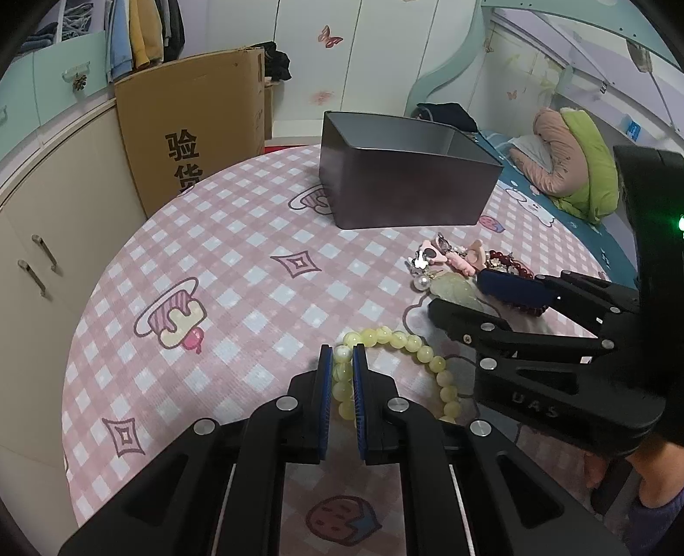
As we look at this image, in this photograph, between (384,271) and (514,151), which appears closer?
(384,271)

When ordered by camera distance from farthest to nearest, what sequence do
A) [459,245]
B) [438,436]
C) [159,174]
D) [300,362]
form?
[159,174] > [459,245] > [300,362] > [438,436]

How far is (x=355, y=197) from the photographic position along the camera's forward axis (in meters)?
0.19

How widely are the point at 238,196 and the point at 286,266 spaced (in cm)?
10.1

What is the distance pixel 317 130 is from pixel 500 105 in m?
1.27

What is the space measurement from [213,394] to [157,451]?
0.155 ft

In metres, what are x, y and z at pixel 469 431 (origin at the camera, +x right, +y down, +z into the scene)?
(0.037, 0.044, 0.062)

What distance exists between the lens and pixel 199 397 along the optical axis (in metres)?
0.11

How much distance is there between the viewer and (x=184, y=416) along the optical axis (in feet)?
0.34

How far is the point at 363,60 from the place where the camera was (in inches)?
42.52

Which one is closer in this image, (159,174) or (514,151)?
(159,174)

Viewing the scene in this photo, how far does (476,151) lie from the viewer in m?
0.22

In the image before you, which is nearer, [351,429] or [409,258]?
[351,429]

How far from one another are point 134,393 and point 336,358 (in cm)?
11.8

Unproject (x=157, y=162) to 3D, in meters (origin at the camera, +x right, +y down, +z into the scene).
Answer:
(-0.597, -0.377, 0.659)

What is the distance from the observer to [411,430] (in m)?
0.07

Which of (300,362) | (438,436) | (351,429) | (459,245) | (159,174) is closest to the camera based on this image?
(438,436)

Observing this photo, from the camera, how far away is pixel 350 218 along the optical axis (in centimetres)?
20.0

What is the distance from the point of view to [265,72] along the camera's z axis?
0.87m

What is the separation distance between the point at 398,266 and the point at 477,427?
0.14 m

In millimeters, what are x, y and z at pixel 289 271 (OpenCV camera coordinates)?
(-35, -4, 174)

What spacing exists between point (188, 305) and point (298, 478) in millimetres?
118

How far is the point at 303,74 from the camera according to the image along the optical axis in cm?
110.5
